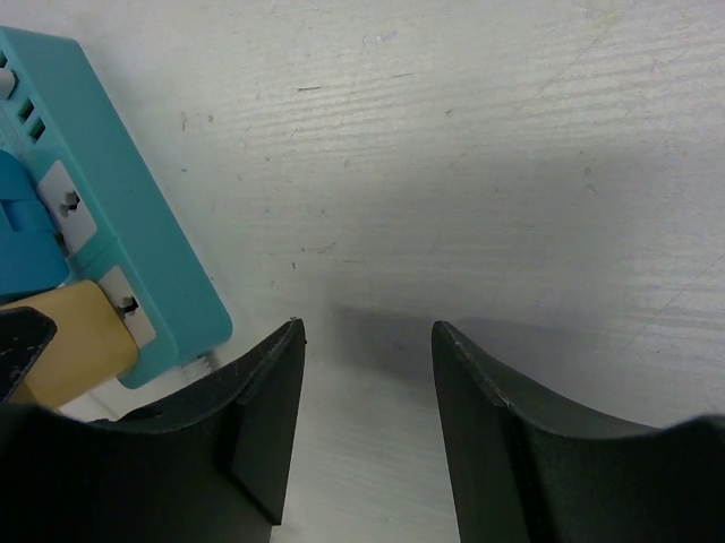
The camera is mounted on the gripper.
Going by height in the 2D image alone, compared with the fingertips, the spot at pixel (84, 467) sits lower.
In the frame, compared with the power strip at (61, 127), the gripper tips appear lower.
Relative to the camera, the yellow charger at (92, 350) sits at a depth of 17 cm.
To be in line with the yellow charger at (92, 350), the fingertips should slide 10 cm left.
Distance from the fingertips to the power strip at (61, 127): 15 cm.
